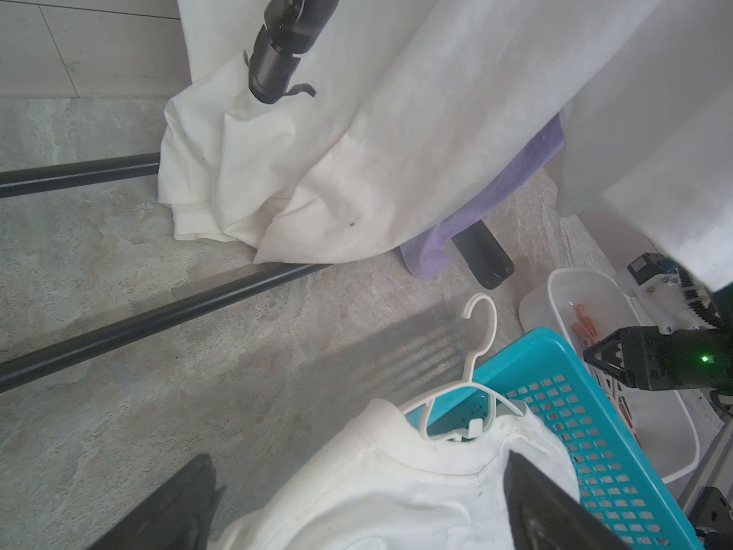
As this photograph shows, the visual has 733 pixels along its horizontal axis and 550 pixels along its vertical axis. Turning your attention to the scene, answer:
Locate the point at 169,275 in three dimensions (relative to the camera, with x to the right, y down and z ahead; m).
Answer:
(-0.189, 0.001, 0.291)

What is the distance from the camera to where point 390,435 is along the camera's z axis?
0.599ft

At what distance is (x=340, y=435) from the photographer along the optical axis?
17.5 cm

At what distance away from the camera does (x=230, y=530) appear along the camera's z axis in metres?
0.14

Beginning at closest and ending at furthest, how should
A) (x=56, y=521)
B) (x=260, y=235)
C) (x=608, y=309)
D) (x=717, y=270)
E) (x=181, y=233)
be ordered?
1. (x=717, y=270)
2. (x=56, y=521)
3. (x=181, y=233)
4. (x=260, y=235)
5. (x=608, y=309)

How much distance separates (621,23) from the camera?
0.15 meters

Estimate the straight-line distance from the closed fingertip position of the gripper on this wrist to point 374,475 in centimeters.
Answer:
10.5

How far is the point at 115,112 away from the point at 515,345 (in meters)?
0.48

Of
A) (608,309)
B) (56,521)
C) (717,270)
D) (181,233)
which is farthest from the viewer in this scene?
(608,309)

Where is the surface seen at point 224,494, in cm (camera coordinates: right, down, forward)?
(-11.3, 16.3, 23.4)

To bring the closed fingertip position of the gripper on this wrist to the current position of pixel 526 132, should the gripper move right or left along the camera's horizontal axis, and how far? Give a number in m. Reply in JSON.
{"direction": "right", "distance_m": 0.099}

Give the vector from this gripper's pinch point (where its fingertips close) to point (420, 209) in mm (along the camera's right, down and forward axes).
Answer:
(43, -101, 150)

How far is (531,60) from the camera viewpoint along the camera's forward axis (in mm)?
166

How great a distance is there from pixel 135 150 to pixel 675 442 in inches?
28.17

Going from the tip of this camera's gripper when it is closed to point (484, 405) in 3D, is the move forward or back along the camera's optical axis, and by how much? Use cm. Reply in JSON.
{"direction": "forward", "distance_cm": 16.1}

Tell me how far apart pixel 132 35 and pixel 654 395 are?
762 millimetres

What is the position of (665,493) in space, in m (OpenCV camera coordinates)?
(0.265, 0.181, 0.268)

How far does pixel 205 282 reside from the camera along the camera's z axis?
0.30 m

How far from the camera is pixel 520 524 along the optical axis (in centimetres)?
7.8

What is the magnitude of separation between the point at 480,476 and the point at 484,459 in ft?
0.04

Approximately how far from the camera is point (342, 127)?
26.9 centimetres

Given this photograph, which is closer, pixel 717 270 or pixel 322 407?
pixel 717 270

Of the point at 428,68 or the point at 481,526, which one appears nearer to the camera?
the point at 428,68

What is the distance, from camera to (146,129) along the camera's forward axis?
353 millimetres

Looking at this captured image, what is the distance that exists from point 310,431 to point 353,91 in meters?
0.28

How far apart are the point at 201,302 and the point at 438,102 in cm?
24.0
